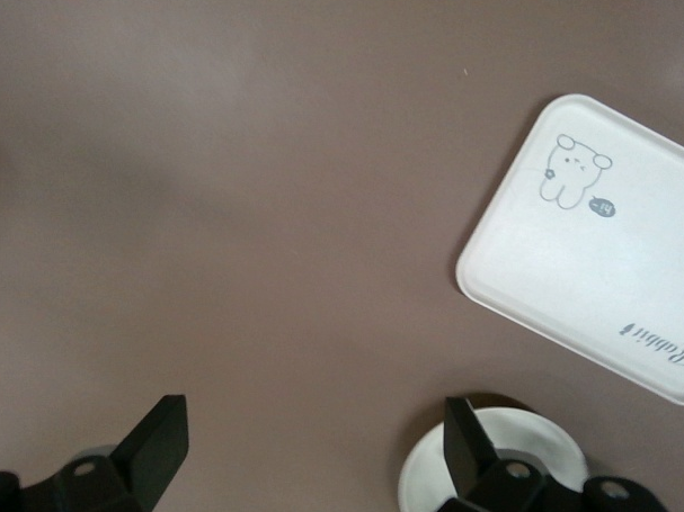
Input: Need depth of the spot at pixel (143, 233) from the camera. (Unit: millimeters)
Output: 455 millimeters or so.
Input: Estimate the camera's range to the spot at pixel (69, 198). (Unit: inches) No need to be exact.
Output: Maybe 18 inches.
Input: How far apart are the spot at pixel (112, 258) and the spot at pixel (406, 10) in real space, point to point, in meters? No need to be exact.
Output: Estimated: 0.39 meters.
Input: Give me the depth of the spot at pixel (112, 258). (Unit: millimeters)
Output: Maybe 461 millimeters.
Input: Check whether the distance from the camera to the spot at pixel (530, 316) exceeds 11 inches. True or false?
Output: true
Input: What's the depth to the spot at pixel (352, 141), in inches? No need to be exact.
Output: Its depth is about 17 inches.
